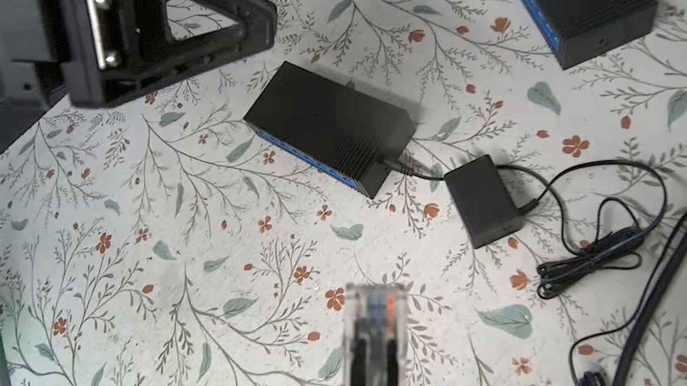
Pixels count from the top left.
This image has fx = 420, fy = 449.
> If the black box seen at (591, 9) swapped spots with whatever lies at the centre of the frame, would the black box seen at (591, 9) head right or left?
Left.
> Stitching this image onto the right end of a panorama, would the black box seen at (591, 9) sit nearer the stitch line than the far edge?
No.
